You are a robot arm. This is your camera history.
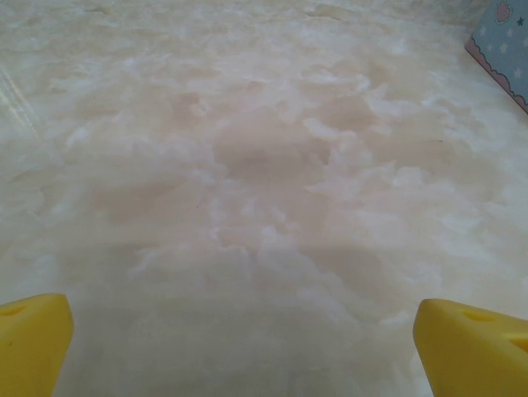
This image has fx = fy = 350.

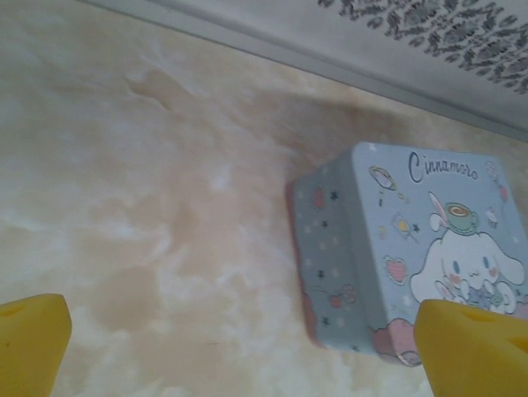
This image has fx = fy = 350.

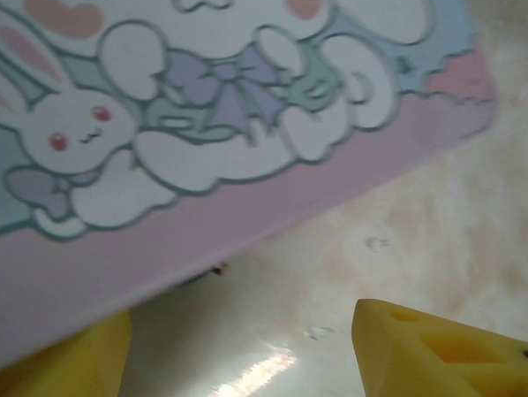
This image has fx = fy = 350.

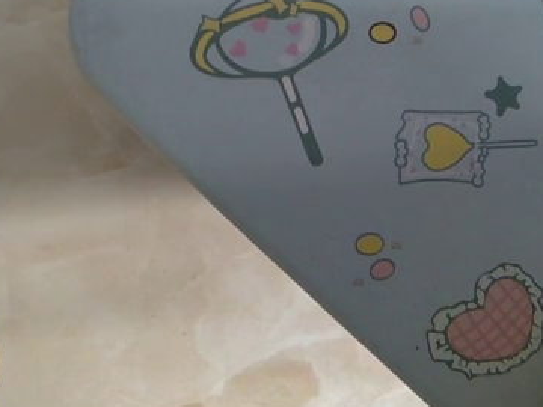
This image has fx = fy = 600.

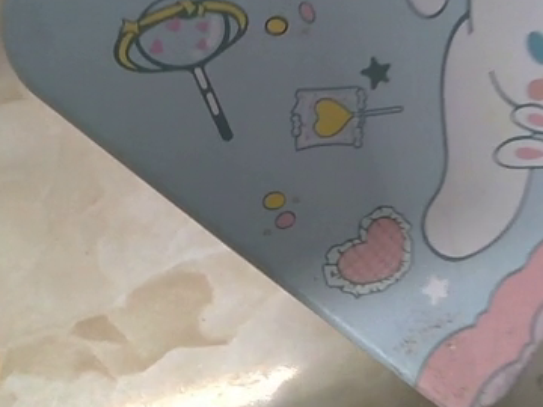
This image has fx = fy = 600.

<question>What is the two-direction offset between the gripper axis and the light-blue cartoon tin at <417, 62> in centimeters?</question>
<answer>2.4 to the right / 3.3 up</answer>
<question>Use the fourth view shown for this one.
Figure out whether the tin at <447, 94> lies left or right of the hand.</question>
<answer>right</answer>
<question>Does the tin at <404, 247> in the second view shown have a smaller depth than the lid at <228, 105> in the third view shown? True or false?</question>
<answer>false</answer>
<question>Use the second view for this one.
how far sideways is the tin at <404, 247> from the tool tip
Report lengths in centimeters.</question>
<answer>9.6 to the right</answer>
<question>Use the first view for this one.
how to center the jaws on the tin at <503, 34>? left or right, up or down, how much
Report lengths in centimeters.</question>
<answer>18.6 to the right / 6.2 up</answer>
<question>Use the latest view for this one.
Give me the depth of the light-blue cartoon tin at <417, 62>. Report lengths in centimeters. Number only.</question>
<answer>11.4</answer>
